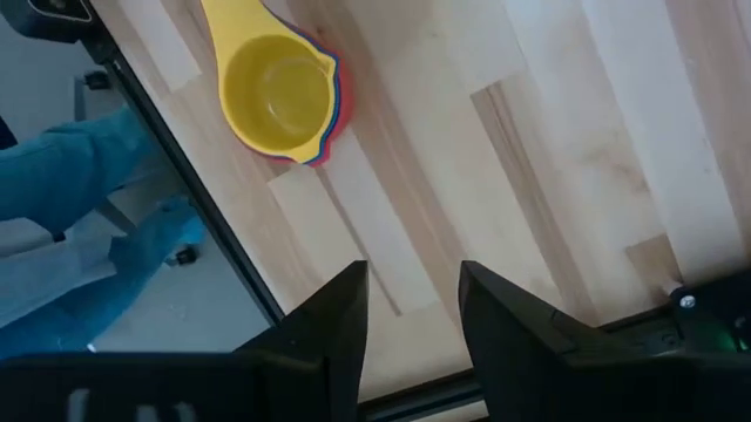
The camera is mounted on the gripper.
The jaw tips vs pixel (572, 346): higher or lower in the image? Higher.
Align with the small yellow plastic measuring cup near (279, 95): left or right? Left.
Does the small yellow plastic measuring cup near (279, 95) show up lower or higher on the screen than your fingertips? Higher.
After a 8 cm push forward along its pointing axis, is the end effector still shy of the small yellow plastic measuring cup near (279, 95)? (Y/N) Y.
